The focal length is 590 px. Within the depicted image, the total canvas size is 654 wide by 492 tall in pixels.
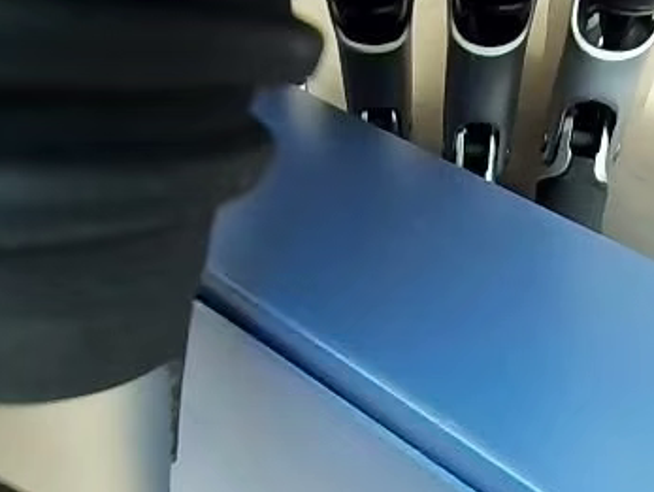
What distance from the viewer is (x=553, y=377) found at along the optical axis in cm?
9.2

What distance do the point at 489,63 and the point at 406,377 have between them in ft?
0.252

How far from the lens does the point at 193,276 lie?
6.8 centimetres

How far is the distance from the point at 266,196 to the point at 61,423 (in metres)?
0.055

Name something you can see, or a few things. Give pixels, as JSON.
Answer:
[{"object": "folder", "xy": [568, 434]}]

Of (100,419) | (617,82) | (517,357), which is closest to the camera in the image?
(100,419)

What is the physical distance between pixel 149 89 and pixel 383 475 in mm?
69

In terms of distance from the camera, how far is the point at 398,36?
0.130 meters

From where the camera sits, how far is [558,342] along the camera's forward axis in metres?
0.098

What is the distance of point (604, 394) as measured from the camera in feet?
0.298

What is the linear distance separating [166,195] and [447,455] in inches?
2.13

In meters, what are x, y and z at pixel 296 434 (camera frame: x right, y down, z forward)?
(-0.005, 0.033, 0.104)

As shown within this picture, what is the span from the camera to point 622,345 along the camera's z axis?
0.099 meters

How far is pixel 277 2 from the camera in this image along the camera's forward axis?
0.191 feet

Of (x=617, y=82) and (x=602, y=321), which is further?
(x=617, y=82)

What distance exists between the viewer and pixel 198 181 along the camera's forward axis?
5.7 centimetres

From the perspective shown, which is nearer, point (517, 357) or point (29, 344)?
point (29, 344)

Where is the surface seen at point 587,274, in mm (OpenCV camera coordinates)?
(49, 5, 109)
